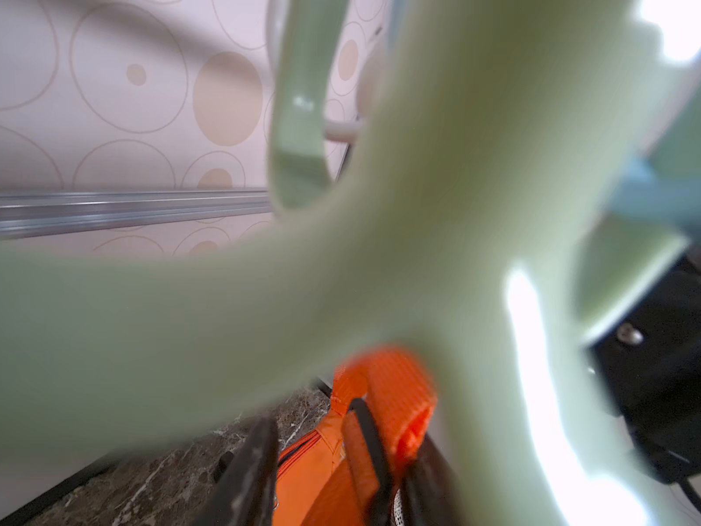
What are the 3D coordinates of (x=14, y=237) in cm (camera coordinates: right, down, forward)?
(-30.9, -2.2, 25.2)

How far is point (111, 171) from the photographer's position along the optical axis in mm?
298

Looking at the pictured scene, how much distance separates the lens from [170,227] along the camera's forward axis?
38.9cm

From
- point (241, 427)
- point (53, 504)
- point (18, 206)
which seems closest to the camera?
point (18, 206)

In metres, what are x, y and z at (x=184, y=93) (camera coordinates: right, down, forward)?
(-0.188, -0.179, 0.320)

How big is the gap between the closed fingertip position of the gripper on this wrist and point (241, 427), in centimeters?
60.2

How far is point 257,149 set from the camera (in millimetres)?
443

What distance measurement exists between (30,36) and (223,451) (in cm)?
59.4

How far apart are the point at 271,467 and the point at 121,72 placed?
349mm

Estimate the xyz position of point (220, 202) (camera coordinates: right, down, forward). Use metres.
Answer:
(-0.189, -0.081, 0.412)

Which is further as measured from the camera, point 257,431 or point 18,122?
point 18,122

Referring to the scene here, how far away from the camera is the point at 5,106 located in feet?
0.71

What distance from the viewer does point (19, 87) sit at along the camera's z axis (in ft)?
0.72

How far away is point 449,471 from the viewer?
6.9 centimetres

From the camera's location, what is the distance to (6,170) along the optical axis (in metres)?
0.23

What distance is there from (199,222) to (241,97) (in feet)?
0.57

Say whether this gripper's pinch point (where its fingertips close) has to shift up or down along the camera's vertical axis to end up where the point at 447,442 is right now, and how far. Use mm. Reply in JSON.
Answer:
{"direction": "up", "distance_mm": 19}

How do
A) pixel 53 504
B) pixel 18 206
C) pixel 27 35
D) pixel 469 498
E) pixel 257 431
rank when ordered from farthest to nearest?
pixel 53 504
pixel 18 206
pixel 27 35
pixel 257 431
pixel 469 498

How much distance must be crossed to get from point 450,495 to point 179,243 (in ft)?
1.48

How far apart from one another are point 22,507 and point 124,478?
120 millimetres

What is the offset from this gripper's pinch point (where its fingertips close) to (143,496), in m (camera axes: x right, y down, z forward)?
(-0.321, 0.292, 0.347)

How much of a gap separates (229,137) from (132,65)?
0.432 feet

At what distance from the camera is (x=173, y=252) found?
1.356 ft

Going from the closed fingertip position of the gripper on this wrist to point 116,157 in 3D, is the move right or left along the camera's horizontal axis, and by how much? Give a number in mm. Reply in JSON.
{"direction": "left", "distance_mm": 243}

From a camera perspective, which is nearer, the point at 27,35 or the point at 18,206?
the point at 27,35

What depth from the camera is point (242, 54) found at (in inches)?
13.85

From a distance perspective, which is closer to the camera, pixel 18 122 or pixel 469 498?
pixel 469 498
